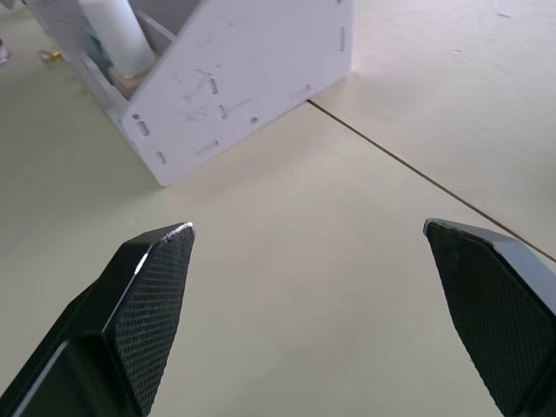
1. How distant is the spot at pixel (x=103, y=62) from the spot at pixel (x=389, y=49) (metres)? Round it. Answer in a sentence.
Between the spot at pixel (x=389, y=49) and the spot at pixel (x=103, y=62), the distance is 0.25 m.
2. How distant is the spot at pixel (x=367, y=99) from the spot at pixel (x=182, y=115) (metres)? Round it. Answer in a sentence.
Between the spot at pixel (x=182, y=115) and the spot at pixel (x=367, y=99), the distance is 0.15 m.
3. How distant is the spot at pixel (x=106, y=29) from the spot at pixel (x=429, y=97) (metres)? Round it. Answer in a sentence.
Between the spot at pixel (x=429, y=97) and the spot at pixel (x=106, y=29), the distance is 0.24 m.
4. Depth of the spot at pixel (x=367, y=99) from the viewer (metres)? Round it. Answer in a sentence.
The spot at pixel (x=367, y=99) is at a depth of 0.28 m.
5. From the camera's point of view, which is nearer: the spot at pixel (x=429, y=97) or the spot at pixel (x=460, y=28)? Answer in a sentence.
Of the spot at pixel (x=429, y=97) and the spot at pixel (x=460, y=28), nearest the camera position is the spot at pixel (x=429, y=97).
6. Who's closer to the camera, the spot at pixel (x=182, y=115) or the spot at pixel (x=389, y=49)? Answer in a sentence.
Weighing the spot at pixel (x=182, y=115) against the spot at pixel (x=389, y=49) for camera distance, the nearer is the spot at pixel (x=182, y=115).
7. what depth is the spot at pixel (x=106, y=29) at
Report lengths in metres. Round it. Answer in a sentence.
In this image, the depth of the spot at pixel (x=106, y=29) is roughly 0.19 m.
